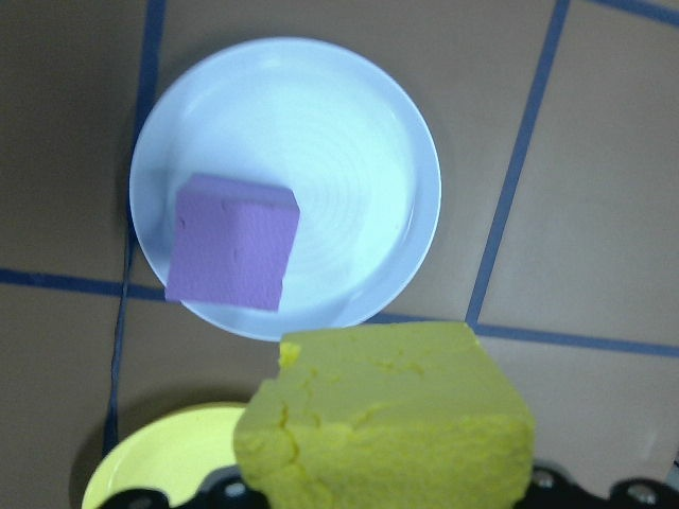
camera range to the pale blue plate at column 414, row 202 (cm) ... 33.9
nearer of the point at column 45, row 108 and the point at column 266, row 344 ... point at column 45, row 108
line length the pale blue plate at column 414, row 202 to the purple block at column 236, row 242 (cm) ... 13.0
